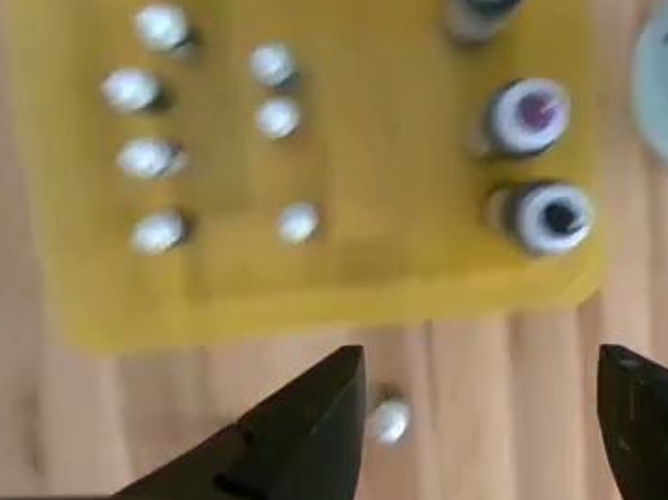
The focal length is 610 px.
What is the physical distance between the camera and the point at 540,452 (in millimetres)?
345

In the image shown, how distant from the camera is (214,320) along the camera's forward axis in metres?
0.354

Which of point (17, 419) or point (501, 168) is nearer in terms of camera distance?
point (501, 168)

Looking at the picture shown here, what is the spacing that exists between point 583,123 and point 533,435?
18.6cm

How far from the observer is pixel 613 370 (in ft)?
0.292

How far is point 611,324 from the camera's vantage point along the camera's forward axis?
33.5 cm

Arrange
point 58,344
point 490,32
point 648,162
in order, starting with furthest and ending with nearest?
point 58,344 → point 648,162 → point 490,32

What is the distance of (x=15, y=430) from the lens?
0.370 meters

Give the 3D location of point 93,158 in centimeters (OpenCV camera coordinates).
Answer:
(-12.7, -4.9, 35.1)

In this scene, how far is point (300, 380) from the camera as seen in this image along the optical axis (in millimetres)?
90

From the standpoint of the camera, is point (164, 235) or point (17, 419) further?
point (17, 419)

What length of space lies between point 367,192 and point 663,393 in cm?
27.0

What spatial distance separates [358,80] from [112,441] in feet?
0.815

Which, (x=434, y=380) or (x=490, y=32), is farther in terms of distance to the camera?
(x=434, y=380)

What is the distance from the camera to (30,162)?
35.5 centimetres

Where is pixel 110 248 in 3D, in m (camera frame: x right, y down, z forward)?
(-0.121, -0.001, 0.355)

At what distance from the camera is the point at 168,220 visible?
0.316 metres

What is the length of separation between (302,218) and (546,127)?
0.419 feet

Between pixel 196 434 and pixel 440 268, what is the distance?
0.559 feet

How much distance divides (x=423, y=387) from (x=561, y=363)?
8.3 centimetres

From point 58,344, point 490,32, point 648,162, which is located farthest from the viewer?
point 58,344

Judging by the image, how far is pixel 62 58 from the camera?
348mm

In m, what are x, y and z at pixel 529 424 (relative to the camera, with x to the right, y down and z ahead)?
(0.117, 0.105, 0.344)
